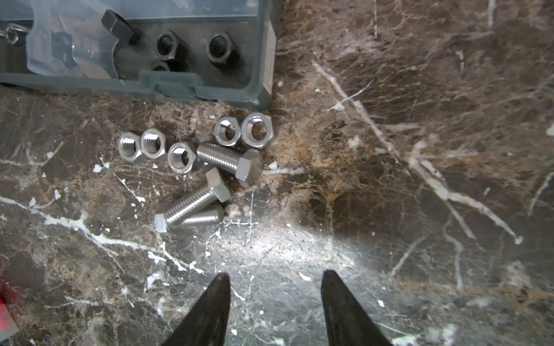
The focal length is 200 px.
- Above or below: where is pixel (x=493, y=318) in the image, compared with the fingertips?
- Below
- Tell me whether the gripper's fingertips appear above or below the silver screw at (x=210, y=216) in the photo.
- Below
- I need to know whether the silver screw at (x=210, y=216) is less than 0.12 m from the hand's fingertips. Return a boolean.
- True
